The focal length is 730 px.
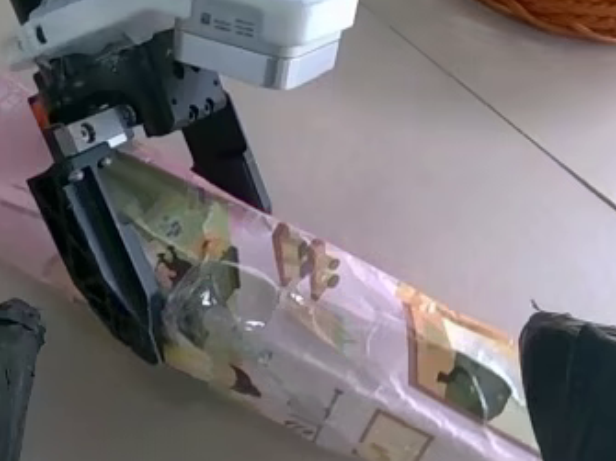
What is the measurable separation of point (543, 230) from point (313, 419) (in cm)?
16.7

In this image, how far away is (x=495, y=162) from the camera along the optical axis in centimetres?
37.5

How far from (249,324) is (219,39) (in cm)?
8.7

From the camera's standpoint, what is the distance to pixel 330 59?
8.12 inches

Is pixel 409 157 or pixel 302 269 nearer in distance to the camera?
pixel 302 269

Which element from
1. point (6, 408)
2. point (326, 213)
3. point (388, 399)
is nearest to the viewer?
point (6, 408)

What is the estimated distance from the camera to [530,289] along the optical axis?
329mm

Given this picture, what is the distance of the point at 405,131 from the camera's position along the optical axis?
1.236ft

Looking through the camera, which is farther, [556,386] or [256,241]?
[256,241]

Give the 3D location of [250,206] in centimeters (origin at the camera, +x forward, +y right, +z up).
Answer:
(25.1, -2.0, 0.8)

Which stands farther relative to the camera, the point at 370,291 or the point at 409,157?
the point at 409,157

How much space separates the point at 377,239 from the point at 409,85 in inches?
4.28

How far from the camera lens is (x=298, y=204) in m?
0.334

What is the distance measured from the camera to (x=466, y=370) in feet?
0.754

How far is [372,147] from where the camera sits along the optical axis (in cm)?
36.6

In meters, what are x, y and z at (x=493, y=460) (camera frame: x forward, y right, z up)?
(0.220, 0.054, -0.068)

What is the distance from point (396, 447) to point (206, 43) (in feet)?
0.446

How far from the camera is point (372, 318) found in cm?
23.4

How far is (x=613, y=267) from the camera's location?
13.61 inches

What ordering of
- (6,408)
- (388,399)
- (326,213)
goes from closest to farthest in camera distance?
(6,408) < (388,399) < (326,213)

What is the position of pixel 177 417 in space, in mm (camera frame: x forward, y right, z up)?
(255, -47, -68)

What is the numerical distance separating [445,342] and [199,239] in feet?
0.280

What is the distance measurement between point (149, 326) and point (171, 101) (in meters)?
0.071
